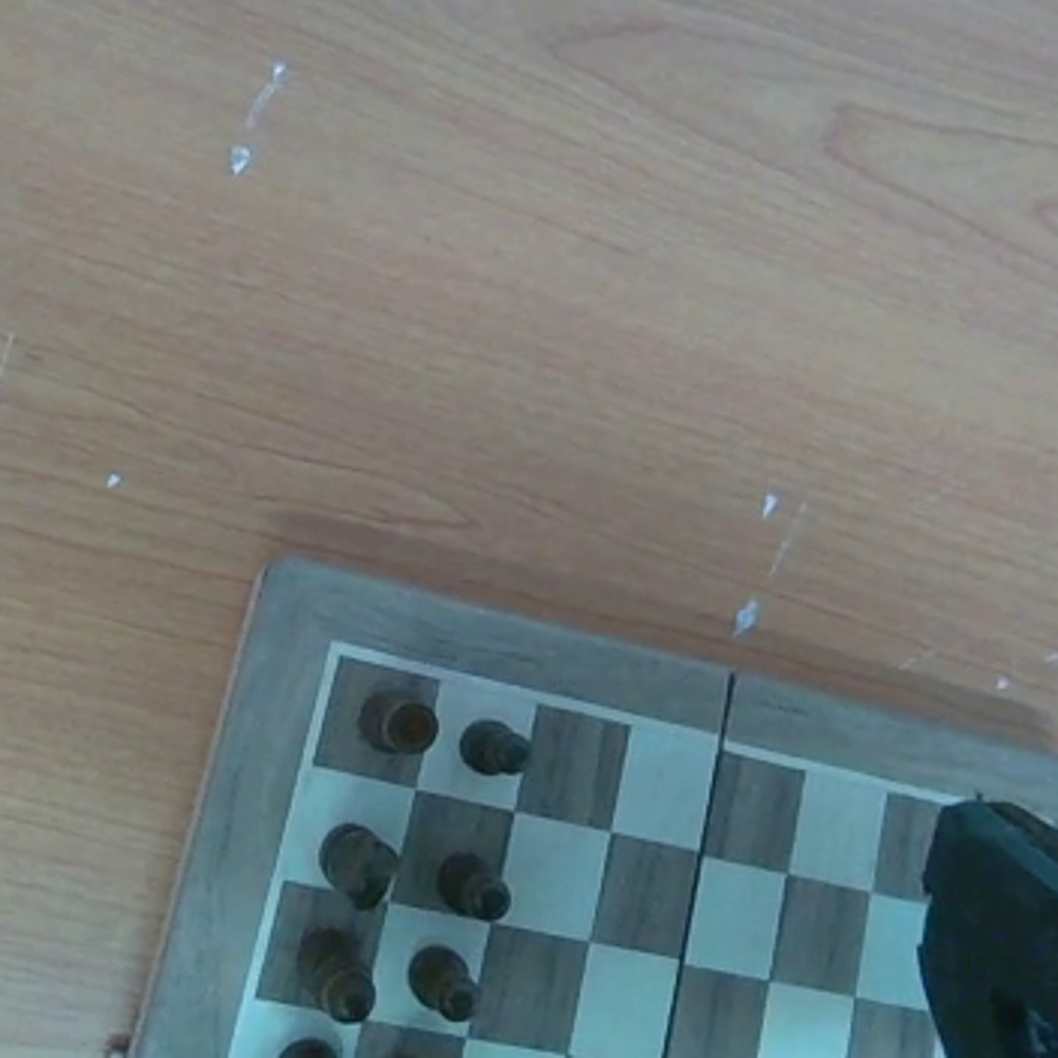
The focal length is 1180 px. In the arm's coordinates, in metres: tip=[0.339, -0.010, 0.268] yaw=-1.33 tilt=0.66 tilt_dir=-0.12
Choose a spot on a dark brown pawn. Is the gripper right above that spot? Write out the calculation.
Dark brown pawn: pixel (440, 972)
Where the gripper would land: (197, 723)
Error right in the picture ≈ 0.064 m
Error up in the picture ≈ -0.063 m
Picture right, in the arm's axes = (cos(yaw), sin(yaw)) = (cos(-1.33), sin(-1.33)) = (0.238, -0.971)
Picture up, in the arm's axes = (-sin(yaw), cos(yaw)) = (0.971, 0.238)
Move = error right · picture right + error up · picture up = 0.064 · (0.238, -0.971) + (-0.063) · (0.971, 0.238) = (-0.046, -0.077) m
New position = tip + move = (0.339, -0.010) + (-0.046, -0.077) = (0.293, -0.087) m
Distance to move = √((-0.046)² + (-0.077)²) = 0.090 m
Lined up (within 0.02 m)? 0.090 ≥ 0.02, so no
